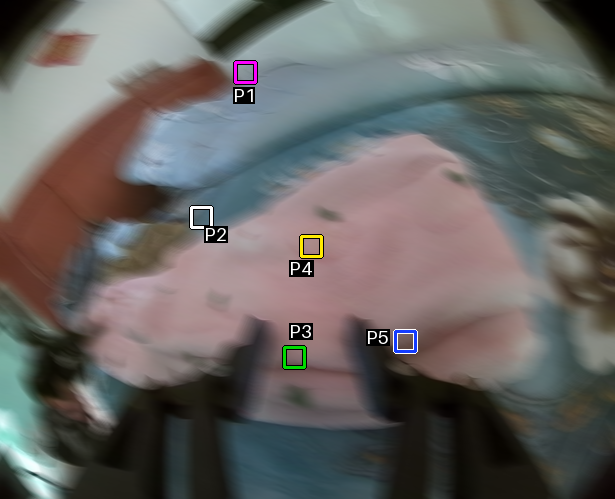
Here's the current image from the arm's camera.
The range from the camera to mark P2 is 48.9 centimeters.
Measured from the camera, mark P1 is 133.6 centimeters away.
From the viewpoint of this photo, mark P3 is 11.1 centimeters away.
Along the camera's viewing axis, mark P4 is 15.1 centimeters out.
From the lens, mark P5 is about 9.6 centimeters away.
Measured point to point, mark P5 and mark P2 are 50.4 centimeters apart.
